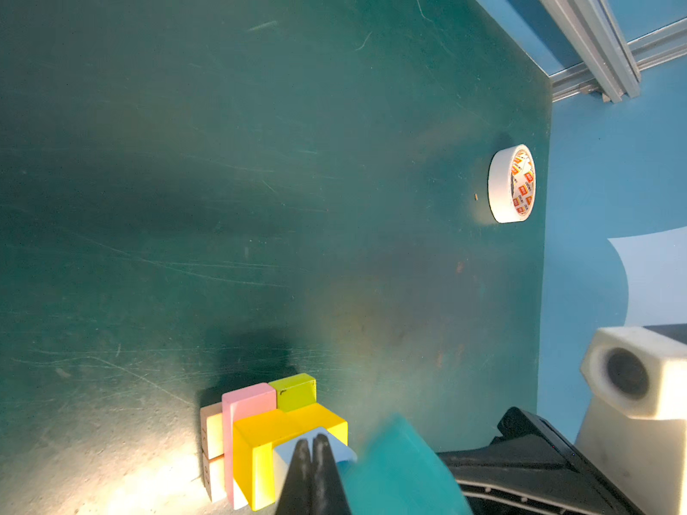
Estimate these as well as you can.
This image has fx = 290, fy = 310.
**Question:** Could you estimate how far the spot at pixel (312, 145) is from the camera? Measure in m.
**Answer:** ~0.221m

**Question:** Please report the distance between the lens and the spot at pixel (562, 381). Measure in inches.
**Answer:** ~22.2in

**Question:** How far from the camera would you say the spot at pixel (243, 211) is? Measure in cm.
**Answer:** ~18.3cm

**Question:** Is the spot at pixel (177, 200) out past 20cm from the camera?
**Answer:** No

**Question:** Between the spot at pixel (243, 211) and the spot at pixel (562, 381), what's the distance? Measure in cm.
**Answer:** ~64.9cm

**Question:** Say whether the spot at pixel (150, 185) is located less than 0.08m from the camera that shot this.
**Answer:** No

